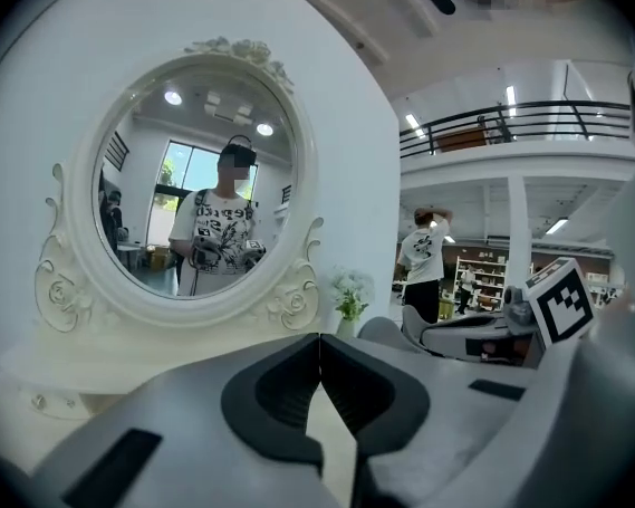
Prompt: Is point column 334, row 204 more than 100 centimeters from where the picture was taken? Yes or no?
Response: no

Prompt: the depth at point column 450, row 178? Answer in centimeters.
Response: approx. 214.0 centimeters

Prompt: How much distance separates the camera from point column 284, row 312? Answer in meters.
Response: approx. 0.393 meters

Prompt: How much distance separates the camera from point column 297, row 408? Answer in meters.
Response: approx. 0.076 meters

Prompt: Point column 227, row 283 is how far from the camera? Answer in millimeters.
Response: approx. 333 millimeters

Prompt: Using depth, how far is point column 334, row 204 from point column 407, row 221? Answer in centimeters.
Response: approx. 403.1 centimeters

